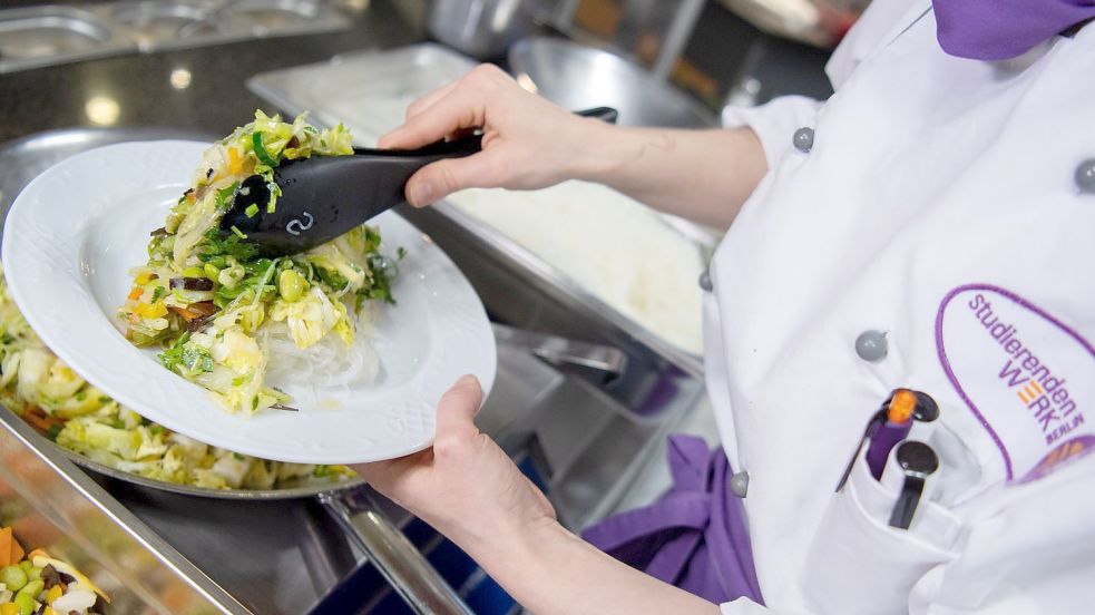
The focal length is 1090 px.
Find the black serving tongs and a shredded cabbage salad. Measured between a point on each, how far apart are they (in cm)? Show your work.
Black serving tongs: pixel (338, 194), depth ≈ 57.1 cm
Shredded cabbage salad: pixel (245, 285), depth ≈ 56.8 cm
Difference in the image plane ≈ 6.7 cm
Depth difference = 57.1 - 56.8 = 0.3 cm
Total distance = √(difference in the image plane² + depth difference²) = √(6.7² + 0.3²) = 6.7 cm
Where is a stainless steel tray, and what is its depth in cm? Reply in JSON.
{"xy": [458, 231], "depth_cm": 84.3}
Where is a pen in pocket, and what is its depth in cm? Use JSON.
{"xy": [893, 429], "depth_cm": 48.1}
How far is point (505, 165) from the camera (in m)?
0.622
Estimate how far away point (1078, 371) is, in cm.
47.5
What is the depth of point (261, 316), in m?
0.559
